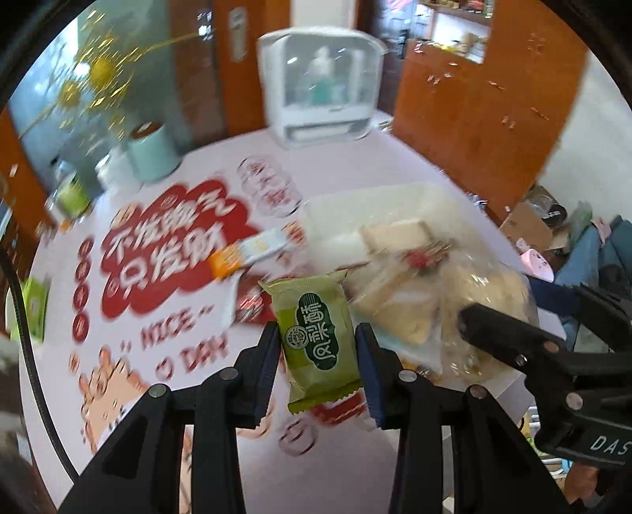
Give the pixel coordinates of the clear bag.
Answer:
(454,301)

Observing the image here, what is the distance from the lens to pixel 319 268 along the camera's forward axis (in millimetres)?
349

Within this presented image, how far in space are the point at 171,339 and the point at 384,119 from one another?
288.7 cm

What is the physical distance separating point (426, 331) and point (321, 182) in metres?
0.351

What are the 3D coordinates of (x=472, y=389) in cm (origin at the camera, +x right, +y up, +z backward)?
(5.4, -4.1, -6.2)

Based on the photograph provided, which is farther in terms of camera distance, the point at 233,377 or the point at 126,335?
the point at 126,335

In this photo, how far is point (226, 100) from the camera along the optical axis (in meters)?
0.504

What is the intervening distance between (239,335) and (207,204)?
27.0 centimetres

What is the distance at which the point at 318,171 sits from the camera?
1.613 ft

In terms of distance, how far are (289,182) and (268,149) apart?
0.152 meters

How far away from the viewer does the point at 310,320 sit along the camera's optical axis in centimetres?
11.2

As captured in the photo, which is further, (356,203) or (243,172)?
(243,172)

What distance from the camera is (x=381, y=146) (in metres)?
0.572

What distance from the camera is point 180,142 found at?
1.817 ft

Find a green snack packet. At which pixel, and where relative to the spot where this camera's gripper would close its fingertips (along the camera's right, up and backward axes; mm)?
(318, 340), offset (2, 1, 21)

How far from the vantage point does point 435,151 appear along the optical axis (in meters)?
1.683

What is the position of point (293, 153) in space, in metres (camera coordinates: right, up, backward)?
(-0.050, 0.271, -0.530)

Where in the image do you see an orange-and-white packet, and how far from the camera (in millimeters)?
[253, 253], 345 millimeters

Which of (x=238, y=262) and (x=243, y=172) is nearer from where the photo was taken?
(x=238, y=262)

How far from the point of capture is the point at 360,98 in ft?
1.542
